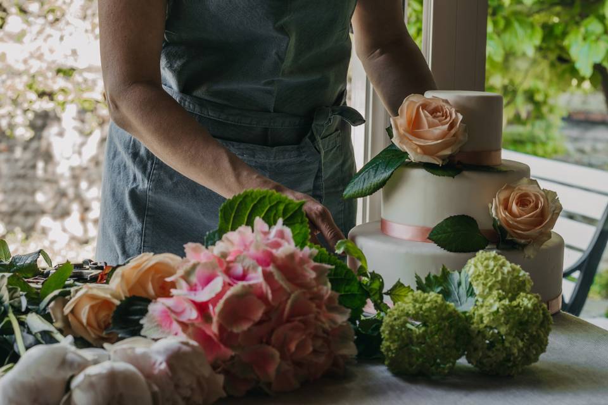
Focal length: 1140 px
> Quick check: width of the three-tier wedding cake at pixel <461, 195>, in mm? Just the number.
213
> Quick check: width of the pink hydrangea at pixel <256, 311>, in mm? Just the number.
178
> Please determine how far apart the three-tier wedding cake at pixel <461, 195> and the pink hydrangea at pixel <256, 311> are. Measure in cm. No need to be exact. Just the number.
43
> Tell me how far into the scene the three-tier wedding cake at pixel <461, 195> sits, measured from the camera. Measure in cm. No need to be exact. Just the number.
137
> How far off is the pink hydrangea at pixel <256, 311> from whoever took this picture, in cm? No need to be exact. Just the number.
103
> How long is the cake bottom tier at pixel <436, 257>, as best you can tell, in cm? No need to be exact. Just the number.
26
